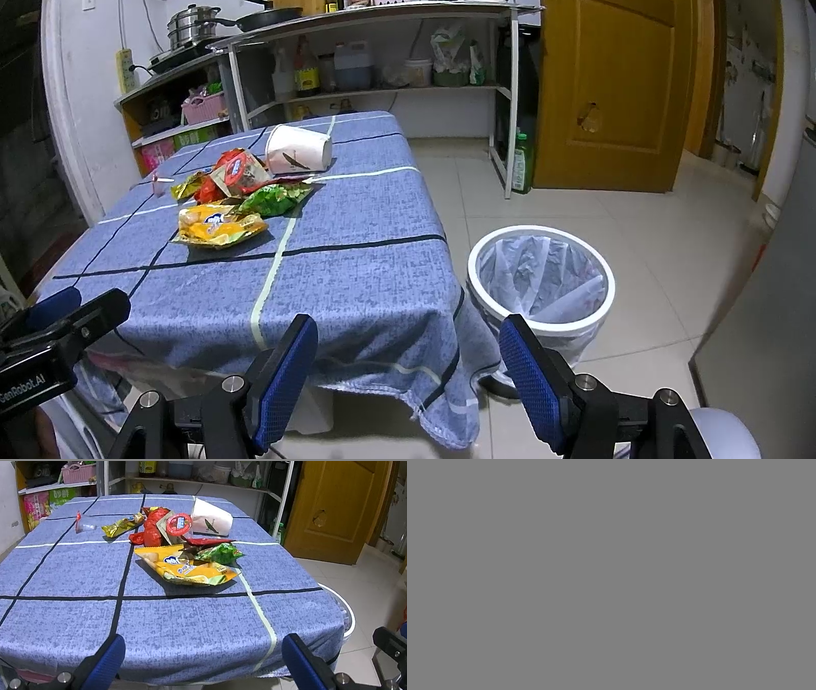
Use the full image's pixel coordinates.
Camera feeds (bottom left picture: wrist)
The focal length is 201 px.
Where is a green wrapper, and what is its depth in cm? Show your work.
Pixel: (220, 553)
Edge pixels: (199, 560), (238, 550)
Size in pixels = √((238 − 199)² + (560 − 550)²) = 40 px
Actual size ≈ 6.2 cm
Depth = focal length × actual size ÷ size in pixels = 201 × 6.2 ÷ 40 = 31.2 cm
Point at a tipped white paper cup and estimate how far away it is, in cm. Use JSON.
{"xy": [212, 517], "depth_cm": 38.2}
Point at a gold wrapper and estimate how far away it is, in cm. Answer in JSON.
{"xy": [122, 525], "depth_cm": 36.1}
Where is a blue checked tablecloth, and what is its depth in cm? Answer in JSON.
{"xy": [75, 615], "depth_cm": 19.1}
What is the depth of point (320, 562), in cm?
133.5
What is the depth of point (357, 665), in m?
0.609
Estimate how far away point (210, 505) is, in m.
0.397
